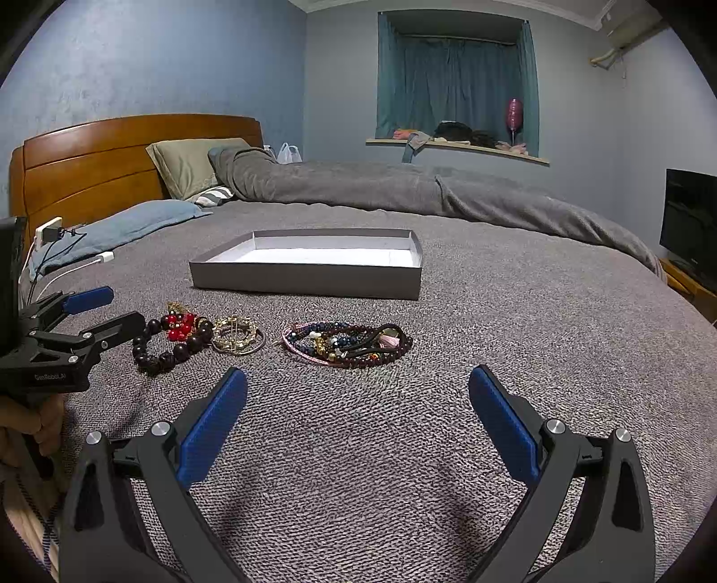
Quick one: depth of the spot at (x=153, y=162)? Tell me briefly.
Answer: About 1.001 m.
What is the distance between the camera and the spot at (x=298, y=61)? Tell me briefly.
Answer: 1.926 m, roughly.
For this photo, is the spot at (x=584, y=204) or the spot at (x=540, y=281) closer to the camera? Tell me briefly.
Answer: The spot at (x=540, y=281) sits closer.
How far is the spot at (x=557, y=224) from me, looking through this camera? Tell me briefly.
Answer: Estimated at 0.613 m.
Find the depth of the spot at (x=470, y=115). Tell me briefly.
Answer: It's 2.200 m away.
Estimate the camera's range to the spot at (x=472, y=282). Tell me briefly.
Answer: It's about 0.331 m away.
